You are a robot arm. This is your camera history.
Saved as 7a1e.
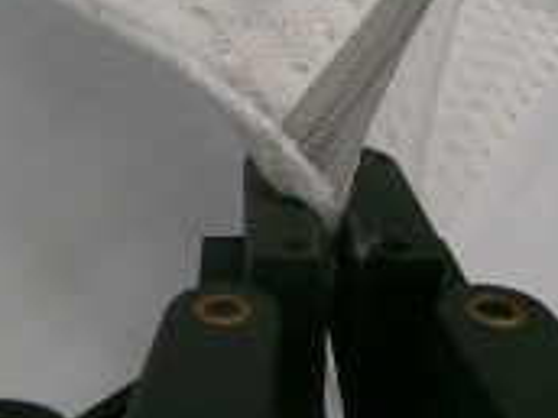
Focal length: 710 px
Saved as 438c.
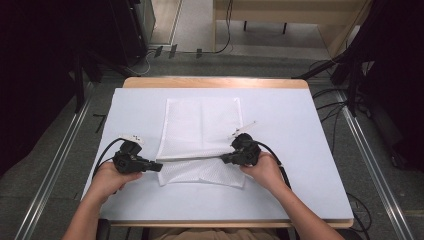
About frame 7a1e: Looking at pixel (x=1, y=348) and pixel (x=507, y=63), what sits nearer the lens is pixel (x=1, y=348).
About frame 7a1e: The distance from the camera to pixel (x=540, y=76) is 0.192m.
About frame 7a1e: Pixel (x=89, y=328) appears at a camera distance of 0.121m.
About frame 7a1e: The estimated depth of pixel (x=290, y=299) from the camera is 0.081m.
